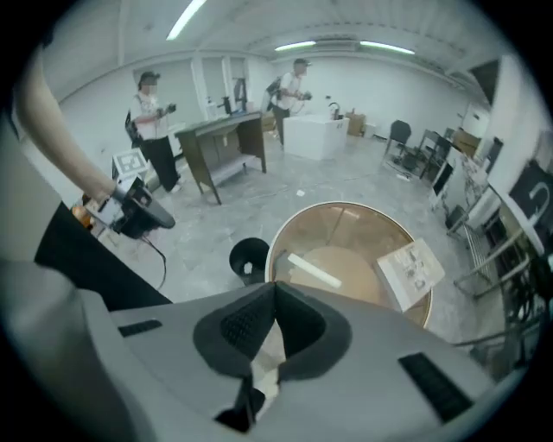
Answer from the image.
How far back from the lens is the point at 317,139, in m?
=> 1.655 m.
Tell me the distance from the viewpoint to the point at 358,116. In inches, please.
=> 107.7 in.
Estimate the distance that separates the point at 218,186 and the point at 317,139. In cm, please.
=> 152.4 cm.
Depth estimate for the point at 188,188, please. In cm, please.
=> 158.1 cm.
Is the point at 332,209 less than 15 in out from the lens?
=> No.
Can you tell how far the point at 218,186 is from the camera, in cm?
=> 151.6 cm.
